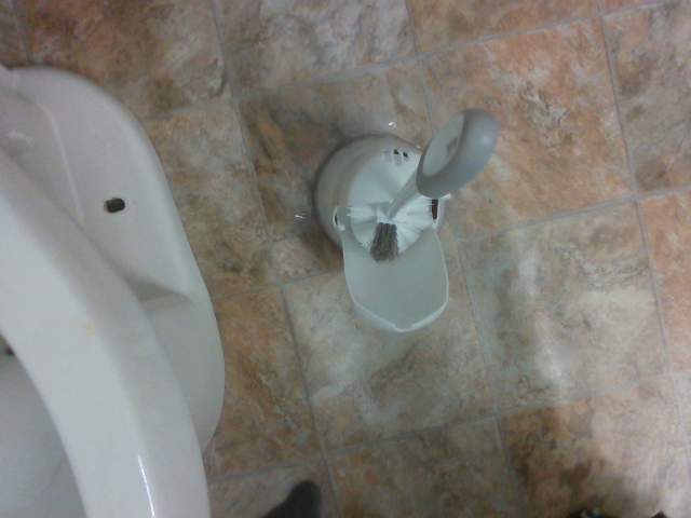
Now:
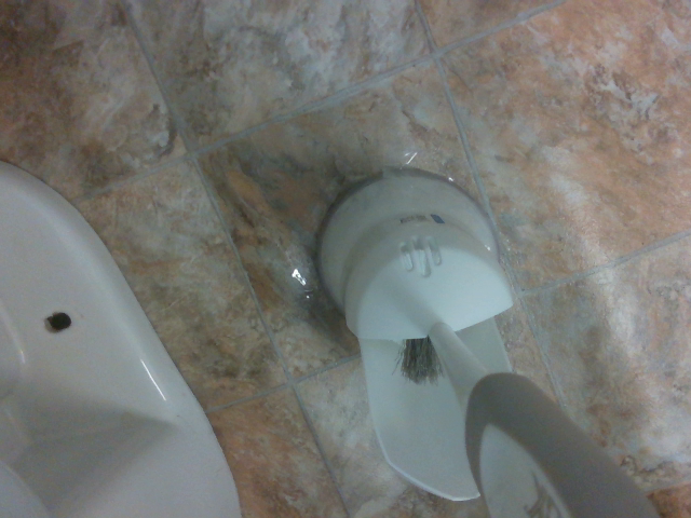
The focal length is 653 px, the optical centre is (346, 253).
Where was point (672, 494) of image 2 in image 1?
[555, 411]
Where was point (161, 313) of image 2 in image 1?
[190, 216]
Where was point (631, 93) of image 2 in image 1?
[549, 105]
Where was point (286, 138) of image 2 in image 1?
[306, 98]
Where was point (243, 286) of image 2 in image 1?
[256, 203]
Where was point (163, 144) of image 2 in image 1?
[216, 88]
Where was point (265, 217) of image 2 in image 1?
[280, 153]
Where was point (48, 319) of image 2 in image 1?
[106, 202]
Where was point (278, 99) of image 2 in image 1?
[304, 70]
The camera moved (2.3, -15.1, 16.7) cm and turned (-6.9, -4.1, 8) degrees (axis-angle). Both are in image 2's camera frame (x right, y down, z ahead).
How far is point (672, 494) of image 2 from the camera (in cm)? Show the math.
Match in image 1: (555, 411)
Lens distortion: small
Without the rotation = (555, 411) rotated by (6.9, 4.1, -8) degrees = (618, 299)
Disparity in y = 299 - 494 = -195 px
Pixels from centre = 299 - 253 = 46 px
Depth = (focal length · move down - pixels from centre · move ahead) / disparity = (653 · (-15.1) - 46 · 16.7) / (-195) = (-9860.3 - 768.2) / (-195) = -10628.5 / (-195) = 54.5 cm
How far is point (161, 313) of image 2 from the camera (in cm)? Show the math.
Match in image 1: (190, 216)
Lens distortion: small
Without the rotation = (190, 216) rotated by (6.9, 4.1, -8) degrees = (228, 156)
Disparity in y = 156 - 313 = -157 px
Pixels from centre = 156 - 253 = -97 px
Depth = (focal length · move down - pixels from centre · move ahead) / disparity = (653 · (-15.1) - (-97) · 16.7) / (-157) = (-9860.3 - (-1619.9)) / (-157) = -8240.4 / (-157) = 52.5 cm
